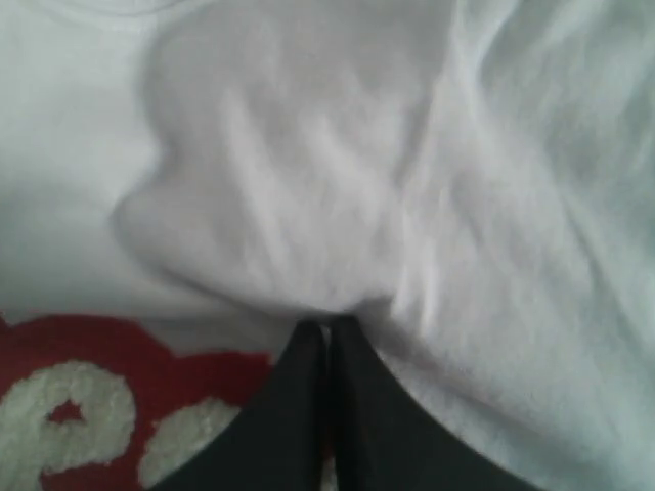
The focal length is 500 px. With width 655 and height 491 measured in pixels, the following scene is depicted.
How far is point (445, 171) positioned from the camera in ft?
0.388

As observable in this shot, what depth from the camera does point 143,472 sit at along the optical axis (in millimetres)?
112

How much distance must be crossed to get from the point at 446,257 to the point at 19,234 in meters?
0.096

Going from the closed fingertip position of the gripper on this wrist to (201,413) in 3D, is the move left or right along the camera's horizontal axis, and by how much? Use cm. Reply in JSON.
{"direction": "left", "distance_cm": 2.8}

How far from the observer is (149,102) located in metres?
0.116

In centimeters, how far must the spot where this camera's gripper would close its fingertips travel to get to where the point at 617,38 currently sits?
10.3

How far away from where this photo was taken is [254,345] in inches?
4.59

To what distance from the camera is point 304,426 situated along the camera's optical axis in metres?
0.073

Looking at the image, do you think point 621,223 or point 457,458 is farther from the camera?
point 621,223

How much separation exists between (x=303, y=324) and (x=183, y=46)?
0.069 metres

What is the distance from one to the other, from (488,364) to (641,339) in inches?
1.46

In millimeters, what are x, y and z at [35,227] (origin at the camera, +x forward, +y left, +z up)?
(111, 64, -1)

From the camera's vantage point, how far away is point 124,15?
11.6cm

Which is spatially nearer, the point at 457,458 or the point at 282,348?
the point at 457,458

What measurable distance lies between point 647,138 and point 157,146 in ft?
0.376

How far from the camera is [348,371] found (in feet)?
0.291

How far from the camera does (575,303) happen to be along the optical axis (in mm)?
119

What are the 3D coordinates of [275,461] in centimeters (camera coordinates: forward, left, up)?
(6.4, 0.6, -3.0)

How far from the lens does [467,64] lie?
4.66 inches

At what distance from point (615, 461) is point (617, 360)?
2.4 cm

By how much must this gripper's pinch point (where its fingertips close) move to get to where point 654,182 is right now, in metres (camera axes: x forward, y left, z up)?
(0.000, -0.078, 0.042)

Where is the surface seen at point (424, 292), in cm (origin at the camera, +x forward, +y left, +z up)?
(11.6, -2.3, -1.5)

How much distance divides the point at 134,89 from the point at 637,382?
0.134 m
